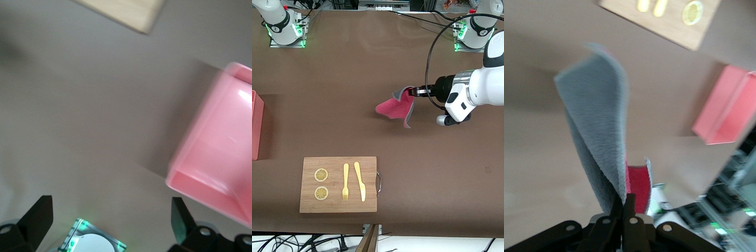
<question>Point x=537, y=195 closer than the cloth at x=599, y=120? (Y/N)</question>
<answer>N.</answer>
<question>How much farther from the camera is point x=538, y=73 than point x=599, y=174? Tell me briefly.</question>
<answer>Approximately 27.3 cm.</answer>
<question>Checking: how far is point x=635, y=42 from my camera right now? Answer in a sentence.</question>
<answer>Its depth is about 51.8 cm.</answer>
<question>Is point x=538, y=74 set back farther from the camera than point x=662, y=190? (Y/N)</question>
<answer>N.</answer>
<question>Depth estimate for point x=510, y=45, please. Tell me briefly.</question>
<answer>Looks like 38.6 cm.</answer>
<question>I'd like to know the distance between point x=599, y=174 and the cloth at x=599, y=120. Tell me briefly.</question>
<answer>Around 4.3 cm.</answer>
<question>Taking depth into account, what's the distance between point x=662, y=190 and point x=510, y=45? Tell me briefly.</question>
<answer>Looks like 93.9 cm.</answer>
